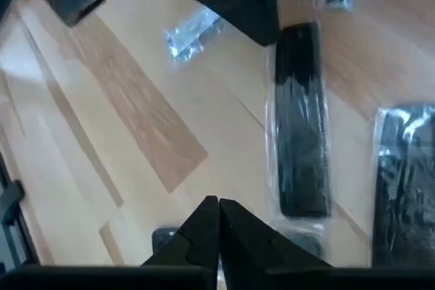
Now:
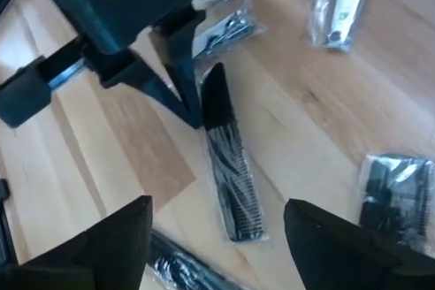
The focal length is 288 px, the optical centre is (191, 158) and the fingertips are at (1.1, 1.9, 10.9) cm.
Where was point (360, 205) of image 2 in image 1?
[376, 158]
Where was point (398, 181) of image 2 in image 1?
[412, 131]
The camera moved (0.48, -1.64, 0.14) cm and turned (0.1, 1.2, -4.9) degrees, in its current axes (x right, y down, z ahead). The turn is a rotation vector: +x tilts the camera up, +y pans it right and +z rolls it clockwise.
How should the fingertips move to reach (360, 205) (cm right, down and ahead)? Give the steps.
Same point in image 1: (376, 158)
Lens distortion: small
With the camera's turn undone = (376, 158) rotated by (-0.1, -1.2, 4.9) degrees = (367, 174)
Parallax in y = 174 - 205 = -31 px
Pixels from centre = 174 - 158 = 16 px
Depth = (focal length × move down - pixels from centre × move ahead) / parallax = (288 × (-1.64) - 16 × 0.14) / (-31) = (-472.32 - 2.24) / (-31) = -474.56 / (-31) = 15.3 cm
Right of the camera = (x - centre x) × depth / focal length = (360 - 191) × 15.3 / 288 = 9.0 cm
Down from the camera = (y - centre y) × depth / focal length = (205 - 158) × 15.3 / 288 = 2.5 cm
From the fingertips = (right, down, depth) - fingertips = (9.0, 2.5, 15.3) - (1.1, 1.9, 10.9) = (7.9, 0.6, 4.4) cm
Between the fingers? no
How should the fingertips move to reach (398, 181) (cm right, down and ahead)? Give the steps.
Same point in image 1: (412, 131)
Lens distortion: small
With the camera's turn undone = (412, 131) rotated by (-0.1, -1.2, 4.9) degrees = (404, 150)
Parallax in y = 150 - 181 = -31 px
Pixels from centre = 150 - 158 = -8 px
Depth = (focal length × move down - pixels from centre × move ahead) / parallax = (288 × (-1.64) - (-8) × 0.14) / (-31) = (-472.32 - (-1.12)) / (-31) = -471.2 / (-31) = 15.2 cm
Right of the camera ≈ 11.1 cm
Down from the camera ≈ 1.2 cm
From the fingertips = (right, down, depth) - fingertips = (11.1, 1.2, 15.2) - (1.1, 1.9, 10.9) = (10.0, -0.7, 4.3) cm
Between the fingers? no
